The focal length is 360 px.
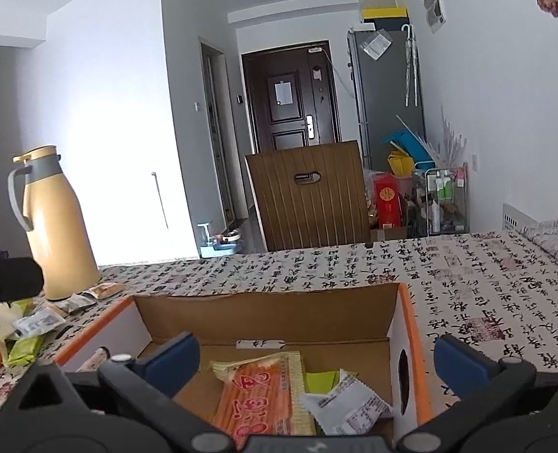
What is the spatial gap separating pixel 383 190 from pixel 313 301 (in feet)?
5.398

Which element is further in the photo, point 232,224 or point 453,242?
point 232,224

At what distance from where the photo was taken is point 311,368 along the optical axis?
34.5 cm

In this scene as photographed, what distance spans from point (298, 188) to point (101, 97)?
2.431 metres

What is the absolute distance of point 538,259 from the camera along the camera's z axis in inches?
18.49

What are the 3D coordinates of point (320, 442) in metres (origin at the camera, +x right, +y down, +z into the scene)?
(0.006, 0.037, 0.053)

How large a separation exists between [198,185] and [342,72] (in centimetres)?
260.2

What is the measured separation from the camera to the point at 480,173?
165.0 centimetres

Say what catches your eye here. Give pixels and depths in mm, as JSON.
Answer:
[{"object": "green packet", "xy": [321, 380], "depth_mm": 292}, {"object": "white crumpled wrapper", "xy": [348, 403], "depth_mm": 229}, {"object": "orange packet", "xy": [258, 397], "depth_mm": 275}]

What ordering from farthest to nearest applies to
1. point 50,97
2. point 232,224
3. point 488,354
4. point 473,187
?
point 232,224, point 50,97, point 473,187, point 488,354

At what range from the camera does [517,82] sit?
1.070 meters

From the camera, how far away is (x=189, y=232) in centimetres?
292.6

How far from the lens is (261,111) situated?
476.5 centimetres

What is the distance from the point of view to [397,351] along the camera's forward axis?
0.978 feet

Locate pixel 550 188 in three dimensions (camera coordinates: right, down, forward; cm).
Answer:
(90.0, -14.7, 95.1)

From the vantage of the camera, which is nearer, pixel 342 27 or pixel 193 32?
pixel 193 32

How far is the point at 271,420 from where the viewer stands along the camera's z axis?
24.4 cm

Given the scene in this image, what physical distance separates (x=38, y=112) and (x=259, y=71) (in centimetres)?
290.0
